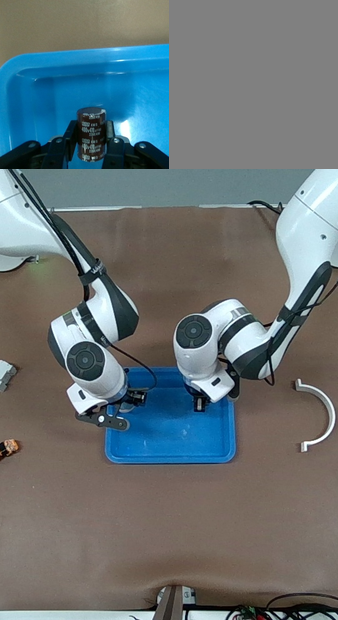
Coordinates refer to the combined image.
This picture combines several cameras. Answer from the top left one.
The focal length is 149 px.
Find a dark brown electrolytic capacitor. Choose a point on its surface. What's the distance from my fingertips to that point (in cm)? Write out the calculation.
Where the fingertips would meet: at (91, 134), depth ≈ 16.4 cm
Dark brown electrolytic capacitor: at (91, 132), depth ≈ 13.4 cm
Forward = object depth - fingertip depth = 13.4 - 16.4 = -3.0 cm
Right of the fingertips ≈ 0.2 cm
Down from the fingertips ≈ -1.3 cm
Total distance = sqrt(forward^2 + right^2 + down^2) = sqrt((-3.0)^2 + 0.2^2 + (-1.3)^2) = 3.3 cm
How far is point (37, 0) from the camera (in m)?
0.161
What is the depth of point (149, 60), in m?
0.134
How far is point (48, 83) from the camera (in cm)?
16.3
